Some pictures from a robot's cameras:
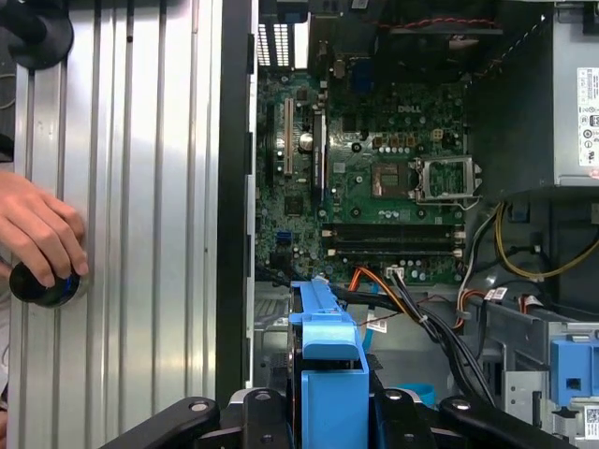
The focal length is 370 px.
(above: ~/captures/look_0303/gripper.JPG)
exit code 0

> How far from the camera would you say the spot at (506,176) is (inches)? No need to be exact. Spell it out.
fourteen inches
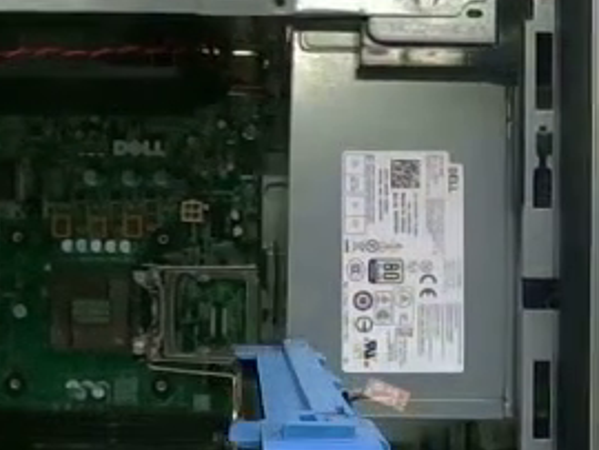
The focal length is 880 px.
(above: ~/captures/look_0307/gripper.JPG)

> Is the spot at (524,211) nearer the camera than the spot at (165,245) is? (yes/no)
yes
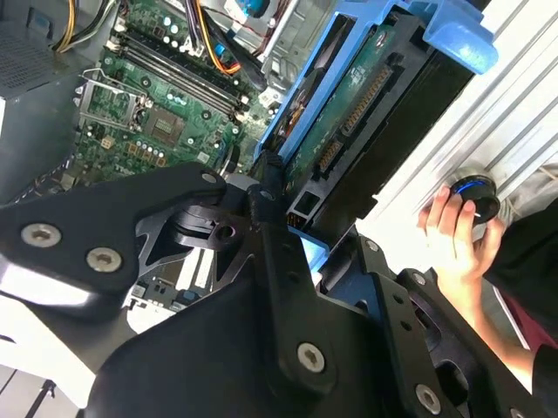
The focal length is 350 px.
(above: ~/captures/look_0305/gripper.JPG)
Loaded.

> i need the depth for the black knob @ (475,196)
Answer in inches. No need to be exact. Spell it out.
seventeen inches
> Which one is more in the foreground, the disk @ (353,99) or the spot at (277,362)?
the spot at (277,362)
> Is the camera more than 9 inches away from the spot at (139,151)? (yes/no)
yes
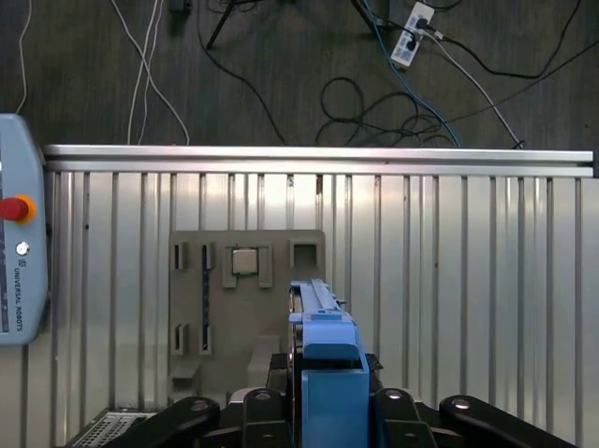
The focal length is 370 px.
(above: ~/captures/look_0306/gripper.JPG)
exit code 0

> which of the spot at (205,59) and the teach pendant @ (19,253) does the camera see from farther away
the spot at (205,59)
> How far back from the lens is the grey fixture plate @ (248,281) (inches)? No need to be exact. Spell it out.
twenty inches
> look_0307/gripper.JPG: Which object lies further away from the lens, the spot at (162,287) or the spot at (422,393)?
the spot at (162,287)
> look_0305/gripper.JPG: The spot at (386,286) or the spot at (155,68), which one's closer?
the spot at (386,286)
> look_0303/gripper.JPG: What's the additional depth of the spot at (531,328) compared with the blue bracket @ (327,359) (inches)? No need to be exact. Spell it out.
seven inches
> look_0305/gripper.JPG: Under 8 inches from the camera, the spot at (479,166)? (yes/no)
no
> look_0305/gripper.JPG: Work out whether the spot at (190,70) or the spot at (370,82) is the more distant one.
the spot at (190,70)
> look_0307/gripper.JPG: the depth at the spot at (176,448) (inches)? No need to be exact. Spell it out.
seventeen inches
